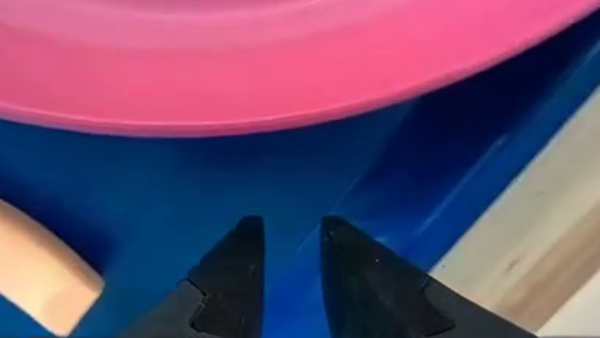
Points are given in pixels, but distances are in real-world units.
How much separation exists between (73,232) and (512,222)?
0.408 ft

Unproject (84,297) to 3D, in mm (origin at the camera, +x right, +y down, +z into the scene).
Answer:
(-54, 32, 119)

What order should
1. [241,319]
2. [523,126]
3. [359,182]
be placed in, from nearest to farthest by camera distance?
[241,319] → [523,126] → [359,182]

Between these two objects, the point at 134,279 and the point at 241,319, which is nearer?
the point at 241,319

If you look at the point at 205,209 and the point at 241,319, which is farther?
the point at 205,209

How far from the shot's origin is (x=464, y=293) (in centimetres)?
15.5

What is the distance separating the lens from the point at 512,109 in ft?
0.38

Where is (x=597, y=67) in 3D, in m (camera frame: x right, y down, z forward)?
(0.063, -0.022, 0.110)

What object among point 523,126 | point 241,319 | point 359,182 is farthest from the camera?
point 359,182

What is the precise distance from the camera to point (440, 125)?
125 millimetres

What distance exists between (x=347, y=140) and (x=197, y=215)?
1.76 inches

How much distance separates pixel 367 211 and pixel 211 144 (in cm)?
4.4

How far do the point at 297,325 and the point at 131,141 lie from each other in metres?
0.07

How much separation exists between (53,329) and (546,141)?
0.418ft

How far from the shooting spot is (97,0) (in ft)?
0.32

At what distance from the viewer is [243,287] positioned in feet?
0.23

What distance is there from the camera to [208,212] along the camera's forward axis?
0.13 m

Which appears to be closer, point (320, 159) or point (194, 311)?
point (194, 311)

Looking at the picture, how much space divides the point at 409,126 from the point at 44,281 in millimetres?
100

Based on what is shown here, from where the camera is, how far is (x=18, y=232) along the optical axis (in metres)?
0.12

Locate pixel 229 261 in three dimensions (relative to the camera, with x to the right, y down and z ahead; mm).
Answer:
(-12, 15, 80)

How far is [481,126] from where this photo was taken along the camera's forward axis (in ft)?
0.39

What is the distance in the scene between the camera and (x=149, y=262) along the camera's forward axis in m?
0.13
